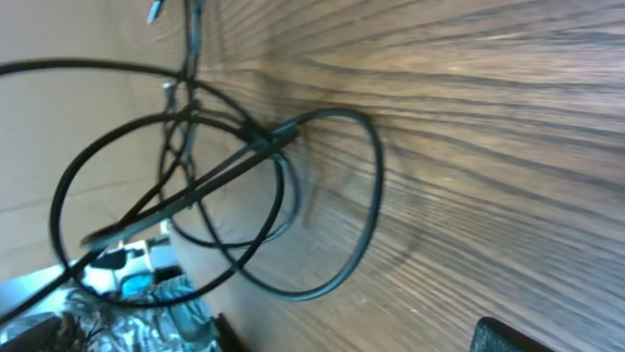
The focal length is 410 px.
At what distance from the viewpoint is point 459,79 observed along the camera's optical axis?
0.460 feet

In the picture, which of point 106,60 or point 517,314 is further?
point 106,60

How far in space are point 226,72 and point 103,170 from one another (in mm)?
678

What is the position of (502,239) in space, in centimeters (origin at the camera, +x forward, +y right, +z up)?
(14.1, 6.4, -2.1)

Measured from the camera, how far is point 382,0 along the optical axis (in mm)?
162

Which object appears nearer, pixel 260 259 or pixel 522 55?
pixel 522 55

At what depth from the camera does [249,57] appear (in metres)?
0.28

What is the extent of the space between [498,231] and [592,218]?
3.1cm

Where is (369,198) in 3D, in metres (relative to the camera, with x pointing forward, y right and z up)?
(0.202, 0.027, -0.011)

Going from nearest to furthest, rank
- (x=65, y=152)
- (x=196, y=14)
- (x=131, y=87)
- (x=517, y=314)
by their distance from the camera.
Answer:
(x=517, y=314), (x=196, y=14), (x=65, y=152), (x=131, y=87)

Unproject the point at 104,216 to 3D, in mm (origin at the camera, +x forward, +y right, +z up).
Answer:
(891, -474, -93)

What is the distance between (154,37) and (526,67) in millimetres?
530

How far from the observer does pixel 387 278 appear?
0.672ft

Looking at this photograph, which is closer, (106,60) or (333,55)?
(333,55)

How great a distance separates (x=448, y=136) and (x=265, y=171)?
0.18m

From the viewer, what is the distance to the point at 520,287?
0.14 meters

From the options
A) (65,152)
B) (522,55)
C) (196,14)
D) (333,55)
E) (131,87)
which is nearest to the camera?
(522,55)

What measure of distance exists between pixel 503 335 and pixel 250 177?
0.913 feet

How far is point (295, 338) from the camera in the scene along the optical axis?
0.34 meters

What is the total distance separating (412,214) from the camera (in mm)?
177

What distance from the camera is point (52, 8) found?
30.55 inches

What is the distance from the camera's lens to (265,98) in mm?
278

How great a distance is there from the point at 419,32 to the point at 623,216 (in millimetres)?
85
